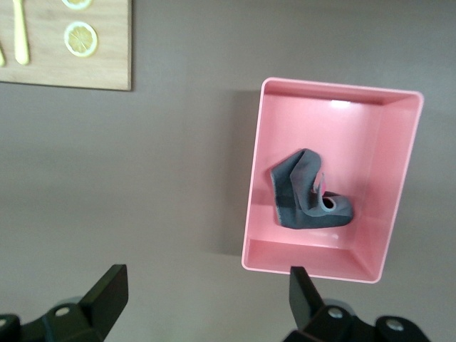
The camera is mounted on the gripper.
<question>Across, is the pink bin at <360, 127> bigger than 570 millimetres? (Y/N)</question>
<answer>N</answer>
